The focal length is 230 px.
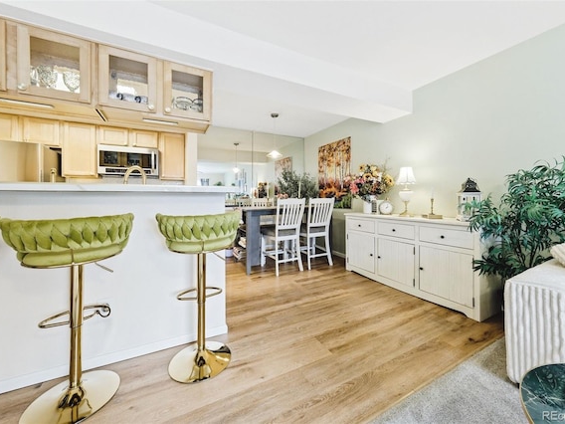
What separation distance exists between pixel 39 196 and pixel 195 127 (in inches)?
56.0

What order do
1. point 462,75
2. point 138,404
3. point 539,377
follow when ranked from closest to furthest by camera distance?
point 539,377, point 138,404, point 462,75

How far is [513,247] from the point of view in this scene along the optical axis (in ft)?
6.01

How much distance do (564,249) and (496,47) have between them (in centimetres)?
194

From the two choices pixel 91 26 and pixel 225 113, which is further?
pixel 225 113

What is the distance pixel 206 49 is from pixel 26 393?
8.34 feet

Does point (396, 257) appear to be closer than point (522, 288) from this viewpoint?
No

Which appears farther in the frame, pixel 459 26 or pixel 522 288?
pixel 459 26

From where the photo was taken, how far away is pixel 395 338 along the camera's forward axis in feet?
5.61

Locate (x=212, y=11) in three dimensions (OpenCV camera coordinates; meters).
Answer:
(-0.55, -1.58, 1.84)

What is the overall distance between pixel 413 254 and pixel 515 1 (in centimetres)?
217

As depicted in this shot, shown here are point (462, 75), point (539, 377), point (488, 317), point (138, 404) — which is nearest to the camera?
point (539, 377)

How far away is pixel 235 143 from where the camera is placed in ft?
18.5

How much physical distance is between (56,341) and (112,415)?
61cm

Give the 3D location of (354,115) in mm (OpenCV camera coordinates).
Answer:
(994, -1318, 3150)

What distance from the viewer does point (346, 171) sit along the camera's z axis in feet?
13.7

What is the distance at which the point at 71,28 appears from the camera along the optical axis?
5.40 feet

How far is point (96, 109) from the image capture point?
6.38ft

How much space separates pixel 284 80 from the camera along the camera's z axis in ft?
7.45

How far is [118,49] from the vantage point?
1819mm

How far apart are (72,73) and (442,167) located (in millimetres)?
3607

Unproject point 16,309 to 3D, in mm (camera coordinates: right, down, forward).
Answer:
(-1445, 527, 1299)

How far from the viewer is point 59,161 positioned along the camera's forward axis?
118 inches
